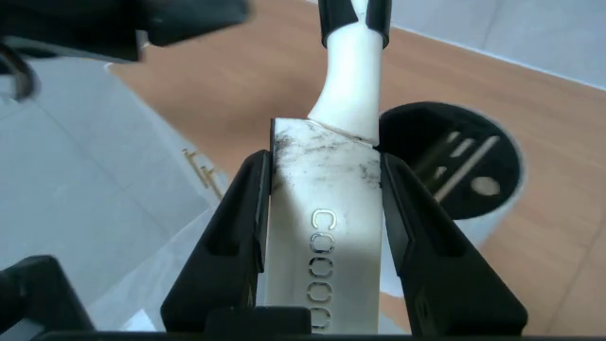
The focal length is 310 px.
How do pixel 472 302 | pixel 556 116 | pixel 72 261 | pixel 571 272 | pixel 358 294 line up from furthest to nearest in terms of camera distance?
pixel 72 261 > pixel 556 116 > pixel 571 272 > pixel 358 294 > pixel 472 302

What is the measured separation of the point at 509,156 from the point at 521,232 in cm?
23.7

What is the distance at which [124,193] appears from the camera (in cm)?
112.2

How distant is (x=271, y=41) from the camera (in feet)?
2.990

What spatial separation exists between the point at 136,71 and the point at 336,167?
0.970 metres

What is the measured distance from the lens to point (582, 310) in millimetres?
370

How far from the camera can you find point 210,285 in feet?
0.241

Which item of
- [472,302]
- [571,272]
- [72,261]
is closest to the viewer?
[472,302]

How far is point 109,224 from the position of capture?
113.9 centimetres

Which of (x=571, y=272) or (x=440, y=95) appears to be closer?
(x=571, y=272)

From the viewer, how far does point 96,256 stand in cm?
116.0

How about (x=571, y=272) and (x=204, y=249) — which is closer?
(x=204, y=249)

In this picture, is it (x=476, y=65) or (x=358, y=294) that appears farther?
(x=476, y=65)

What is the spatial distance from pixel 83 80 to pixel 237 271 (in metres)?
1.032

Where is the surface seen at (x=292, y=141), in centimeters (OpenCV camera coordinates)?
(-0.4, -1.1, 12.7)

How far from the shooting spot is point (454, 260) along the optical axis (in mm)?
80

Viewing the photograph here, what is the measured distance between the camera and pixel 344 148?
4.92 inches

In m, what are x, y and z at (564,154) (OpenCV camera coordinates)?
(0.444, -0.024, 0.514)

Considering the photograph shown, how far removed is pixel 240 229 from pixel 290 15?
41.29 inches

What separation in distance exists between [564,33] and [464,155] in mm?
528

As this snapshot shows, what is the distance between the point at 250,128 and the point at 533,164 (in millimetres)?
525

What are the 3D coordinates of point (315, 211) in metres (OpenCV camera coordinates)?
(0.006, 0.016, 0.119)

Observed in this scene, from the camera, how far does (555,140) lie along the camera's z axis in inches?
21.10
